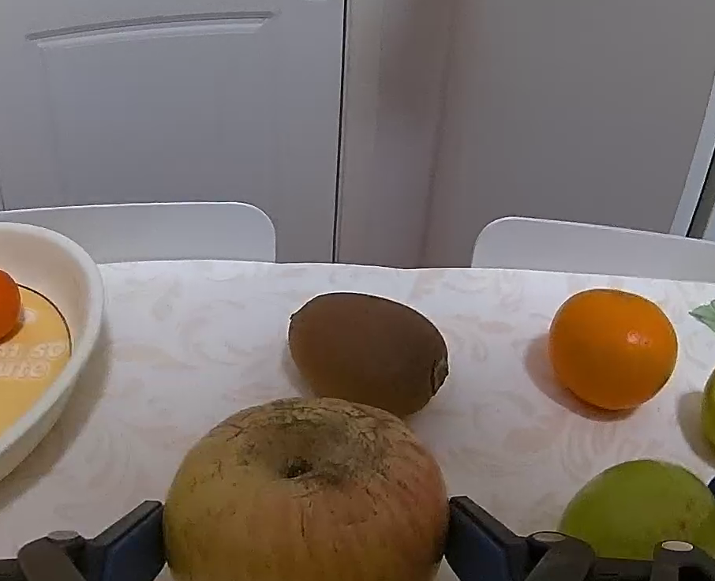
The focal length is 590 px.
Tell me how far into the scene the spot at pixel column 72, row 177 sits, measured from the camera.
115.9 centimeters
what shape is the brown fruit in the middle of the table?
oval, like an egg
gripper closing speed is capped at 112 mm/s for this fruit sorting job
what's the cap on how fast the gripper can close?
the gripper's closing speed is capped at 112 mm/s.
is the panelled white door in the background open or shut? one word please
shut
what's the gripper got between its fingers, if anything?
it's got a big yellowish-brown apple between its fingers.
